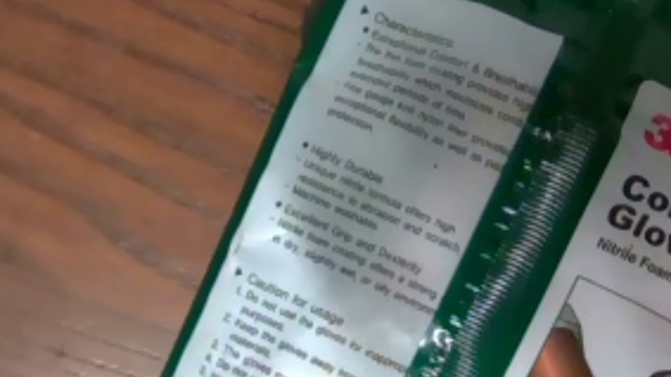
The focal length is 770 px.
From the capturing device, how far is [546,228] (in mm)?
169

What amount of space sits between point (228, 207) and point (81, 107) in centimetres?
4.5

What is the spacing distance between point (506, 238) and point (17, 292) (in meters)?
0.123

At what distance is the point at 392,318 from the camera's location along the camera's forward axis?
0.563ft

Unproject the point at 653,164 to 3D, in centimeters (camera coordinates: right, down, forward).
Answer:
(6.8, -0.5, 16.7)

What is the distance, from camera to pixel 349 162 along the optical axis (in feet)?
0.580

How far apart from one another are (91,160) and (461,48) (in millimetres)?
95

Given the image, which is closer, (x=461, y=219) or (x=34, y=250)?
(x=461, y=219)

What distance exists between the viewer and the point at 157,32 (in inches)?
7.72

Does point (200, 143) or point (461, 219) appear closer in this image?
point (461, 219)

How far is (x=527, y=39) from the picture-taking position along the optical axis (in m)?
0.174

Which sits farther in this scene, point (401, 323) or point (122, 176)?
point (122, 176)

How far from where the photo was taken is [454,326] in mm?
170

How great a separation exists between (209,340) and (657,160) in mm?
107

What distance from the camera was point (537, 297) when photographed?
0.549 ft

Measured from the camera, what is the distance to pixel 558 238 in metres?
0.168

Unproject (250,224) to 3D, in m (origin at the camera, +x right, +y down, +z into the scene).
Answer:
(-0.020, 0.009, 0.179)

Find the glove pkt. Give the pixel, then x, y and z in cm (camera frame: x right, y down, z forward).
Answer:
(520, 323), at (4.0, 3.0, 16.7)
